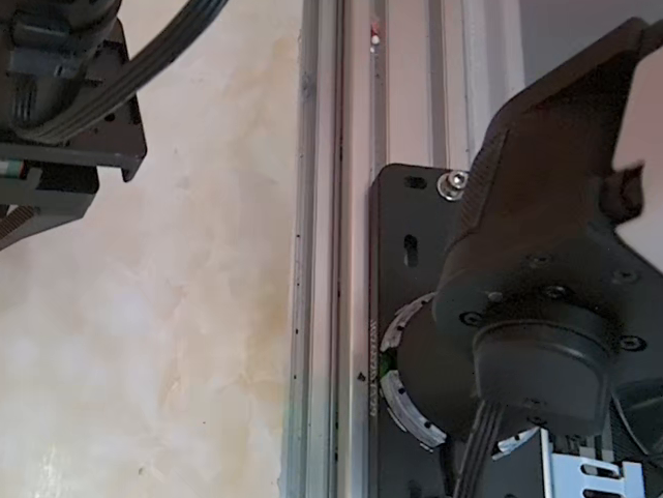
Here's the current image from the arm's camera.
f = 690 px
Can you tell how far pixel x=2, y=17 is from the camera?
Answer: 7 in
Pixel x=401, y=35 and pixel x=590, y=393: which one is nearer to the camera?
Answer: Pixel x=590, y=393
Distance of pixel x=389, y=492 from the lens?
Answer: 12 in
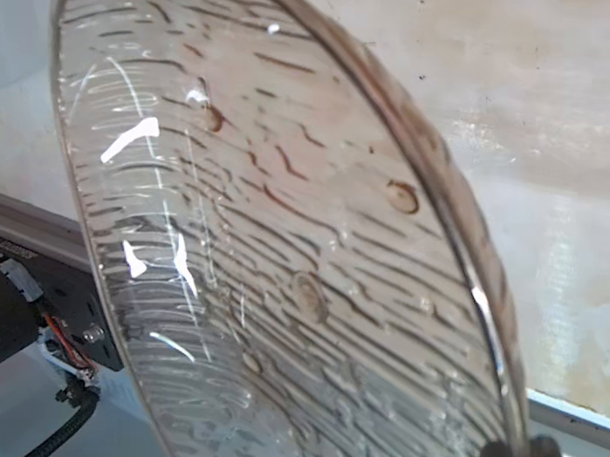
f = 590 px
Can you tell how far pixel x=160, y=379 is from the camera?
Answer: 7 in
Pixel x=81, y=75 and pixel x=530, y=311: which one is nearer to the camera?
Answer: Pixel x=81, y=75
Distance of pixel x=504, y=104 from the lens?
Answer: 7 in
